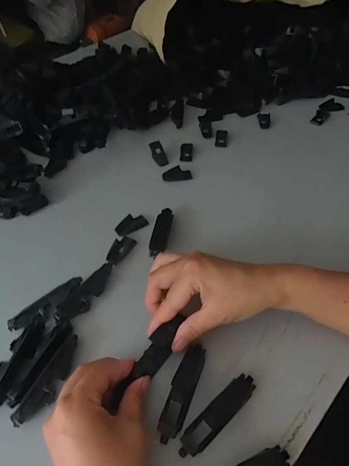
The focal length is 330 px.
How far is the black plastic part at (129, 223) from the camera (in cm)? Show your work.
Endpoints: (115, 231), (144, 216)
True span ≈ 4.0 cm
Span in the image = √((144 − 115)² + (231 − 216)²) = 33 px
Distance from the camera = focal length × true span / span in the image = 330 × 4.0 / 33 = 40.0 cm
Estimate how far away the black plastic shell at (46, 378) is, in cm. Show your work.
Endpoints: (77, 336), (16, 427)
True span ≈ 9.7 cm
Span in the image = √((77 − 16)² + (427 − 336)²) = 110 px
Distance from the camera = focal length × true span / span in the image = 330 × 9.7 / 110 = 29.1 cm
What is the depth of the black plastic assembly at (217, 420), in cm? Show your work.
Endpoints: (252, 377), (179, 455)
True span ≈ 8.7 cm
Span in the image = √((252 − 179)² + (455 − 377)²) = 107 px
Distance from the camera = focal length × true span / span in the image = 330 × 8.7 / 107 = 26.8 cm
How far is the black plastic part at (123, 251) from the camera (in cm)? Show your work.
Endpoints: (130, 237), (109, 263)
True span ≈ 3.8 cm
Span in the image = √((130 − 109)² + (263 − 237)²) = 33 px
Distance from the camera = focal length × true span / span in the image = 330 × 3.8 / 33 = 38.0 cm
